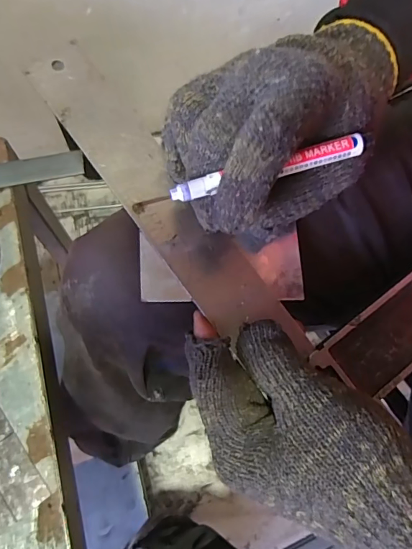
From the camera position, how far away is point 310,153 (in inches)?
9.09

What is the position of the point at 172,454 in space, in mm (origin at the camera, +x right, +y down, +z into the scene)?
(-66, 356, 808)

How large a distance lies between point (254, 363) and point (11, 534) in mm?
227

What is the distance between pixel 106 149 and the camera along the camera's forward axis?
270 mm

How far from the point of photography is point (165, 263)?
25.4 cm

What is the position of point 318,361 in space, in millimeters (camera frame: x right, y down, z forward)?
(66, 53, 249)

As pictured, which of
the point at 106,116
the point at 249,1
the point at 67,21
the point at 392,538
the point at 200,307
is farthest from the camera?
the point at 249,1

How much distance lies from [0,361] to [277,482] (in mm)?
246

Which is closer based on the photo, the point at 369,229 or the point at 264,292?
the point at 264,292

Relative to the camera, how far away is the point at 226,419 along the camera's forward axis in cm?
21.3

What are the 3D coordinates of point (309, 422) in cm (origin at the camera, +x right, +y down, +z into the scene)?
(4.8, 7.0, 19.7)

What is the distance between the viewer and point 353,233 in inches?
11.67

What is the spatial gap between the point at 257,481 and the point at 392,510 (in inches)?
2.31

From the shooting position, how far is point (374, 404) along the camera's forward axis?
20.1 centimetres

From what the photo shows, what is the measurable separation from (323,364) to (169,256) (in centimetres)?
11.2

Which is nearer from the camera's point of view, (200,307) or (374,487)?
(374,487)

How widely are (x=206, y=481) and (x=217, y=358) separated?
66.5cm

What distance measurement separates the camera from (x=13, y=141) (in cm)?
92.8

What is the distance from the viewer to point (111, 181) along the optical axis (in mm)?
264

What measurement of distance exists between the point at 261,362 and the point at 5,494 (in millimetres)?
226

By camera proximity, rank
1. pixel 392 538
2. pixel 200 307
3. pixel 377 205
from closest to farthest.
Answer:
pixel 392 538
pixel 200 307
pixel 377 205

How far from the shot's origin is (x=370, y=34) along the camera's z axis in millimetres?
265

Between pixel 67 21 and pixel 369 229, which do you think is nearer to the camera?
pixel 369 229
